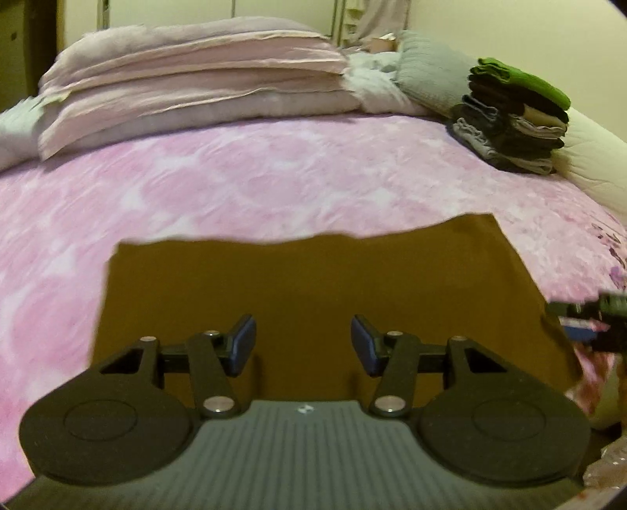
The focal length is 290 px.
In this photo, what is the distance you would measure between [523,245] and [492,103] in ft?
1.520

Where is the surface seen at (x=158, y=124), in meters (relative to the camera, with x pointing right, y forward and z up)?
(-0.310, 0.532, 0.270)

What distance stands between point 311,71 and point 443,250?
553 millimetres

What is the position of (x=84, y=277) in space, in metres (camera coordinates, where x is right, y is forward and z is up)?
(-0.231, 0.246, -0.029)

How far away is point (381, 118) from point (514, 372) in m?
0.837

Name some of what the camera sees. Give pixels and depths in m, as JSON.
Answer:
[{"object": "pink floral bedspread", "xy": [235, 184], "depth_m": 0.411}, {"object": "folded brown garment", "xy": [314, 283], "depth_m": 0.234}]

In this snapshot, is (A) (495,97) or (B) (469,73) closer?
(A) (495,97)

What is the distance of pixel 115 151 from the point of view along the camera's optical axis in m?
0.483

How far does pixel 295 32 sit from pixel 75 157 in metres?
0.565

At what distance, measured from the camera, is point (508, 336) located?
20.4cm

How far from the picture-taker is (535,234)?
386 mm

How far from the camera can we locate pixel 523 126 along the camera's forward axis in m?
0.539

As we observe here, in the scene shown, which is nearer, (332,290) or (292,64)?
(332,290)

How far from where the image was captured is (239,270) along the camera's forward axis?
0.781 ft

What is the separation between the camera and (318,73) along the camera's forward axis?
618 mm

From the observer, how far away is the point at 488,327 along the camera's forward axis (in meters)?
0.211

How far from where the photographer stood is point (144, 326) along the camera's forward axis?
7.27 inches

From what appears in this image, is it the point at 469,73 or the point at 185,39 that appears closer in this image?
the point at 185,39
